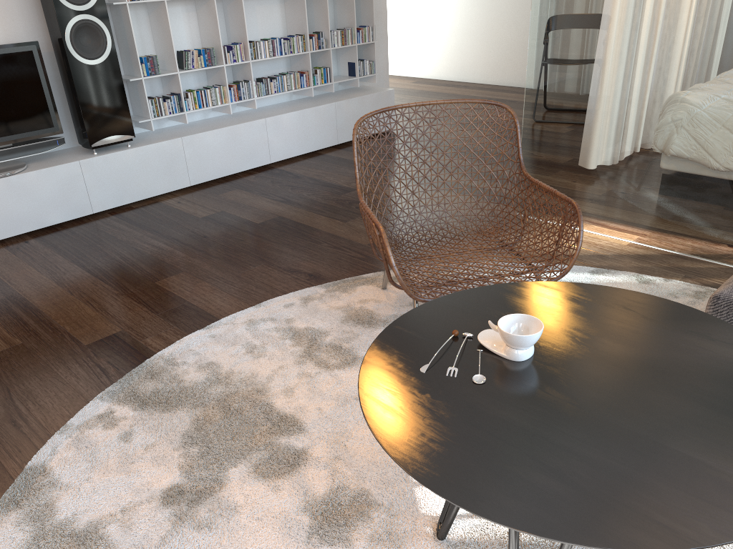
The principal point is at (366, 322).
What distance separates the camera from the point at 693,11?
7.99ft

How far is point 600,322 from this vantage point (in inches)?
55.4

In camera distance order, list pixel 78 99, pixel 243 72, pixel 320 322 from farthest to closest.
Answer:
1. pixel 243 72
2. pixel 78 99
3. pixel 320 322

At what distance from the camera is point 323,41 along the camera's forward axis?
4.59m

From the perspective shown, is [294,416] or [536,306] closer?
[536,306]

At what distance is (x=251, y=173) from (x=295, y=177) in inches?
13.7

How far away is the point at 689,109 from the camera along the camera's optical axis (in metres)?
2.58

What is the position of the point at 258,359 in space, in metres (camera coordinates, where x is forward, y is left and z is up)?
(2.21, 0.38, -0.13)

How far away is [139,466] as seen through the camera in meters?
1.75

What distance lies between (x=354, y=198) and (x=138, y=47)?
163cm

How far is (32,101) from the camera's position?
338 centimetres

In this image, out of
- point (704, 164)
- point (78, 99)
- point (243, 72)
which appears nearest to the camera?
point (704, 164)

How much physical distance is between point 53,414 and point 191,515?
72 centimetres

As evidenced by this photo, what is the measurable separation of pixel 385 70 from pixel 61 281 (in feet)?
11.6

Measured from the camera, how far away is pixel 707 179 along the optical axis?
2.63m

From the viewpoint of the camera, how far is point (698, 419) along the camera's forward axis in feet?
3.61

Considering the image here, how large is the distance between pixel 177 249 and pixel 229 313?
31.9 inches

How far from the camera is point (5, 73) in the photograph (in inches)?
128

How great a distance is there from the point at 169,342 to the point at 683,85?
227cm

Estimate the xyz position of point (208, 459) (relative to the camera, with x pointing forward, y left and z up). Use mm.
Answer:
(1766, 440, -383)

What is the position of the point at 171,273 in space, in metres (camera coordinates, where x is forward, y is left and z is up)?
(2.90, 0.89, 0.22)

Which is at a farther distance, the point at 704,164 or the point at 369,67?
the point at 369,67

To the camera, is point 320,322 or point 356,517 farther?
point 320,322
